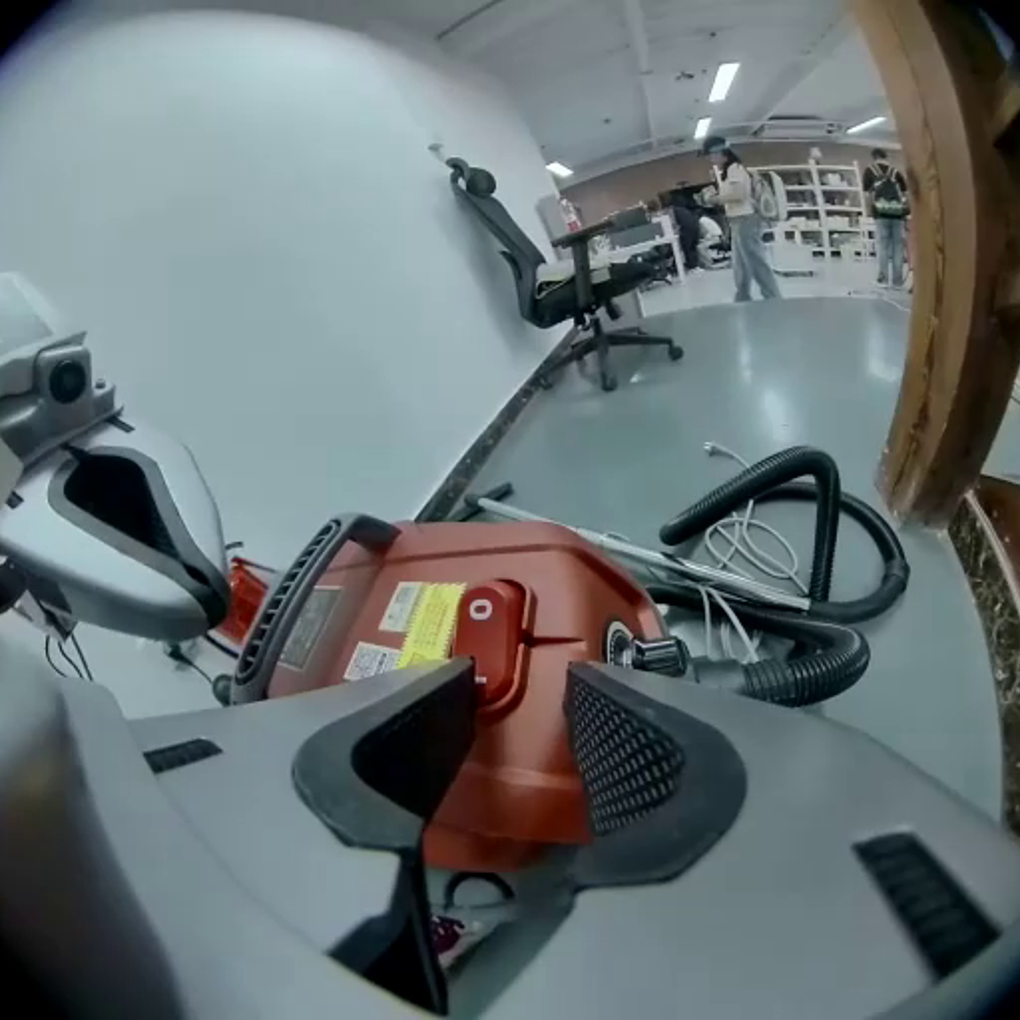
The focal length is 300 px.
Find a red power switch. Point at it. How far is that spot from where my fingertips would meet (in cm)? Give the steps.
Where the fingertips would meet: pixel (503, 655), depth ≈ 10.7 cm
Red power switch: pixel (489, 618), depth ≈ 12.4 cm
Forward = object depth - fingertip depth = 12.4 - 10.7 = 1.7 cm
Right of the fingertips ≈ -0.7 cm
Down from the fingertips ≈ -0.8 cm
Total distance = √(forward² + right² + down²) = √(1.7² + (-0.7)² + (-0.8)²) = 2.0 cm
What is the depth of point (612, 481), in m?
0.797
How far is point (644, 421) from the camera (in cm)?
94.5
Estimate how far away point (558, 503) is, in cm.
82.2
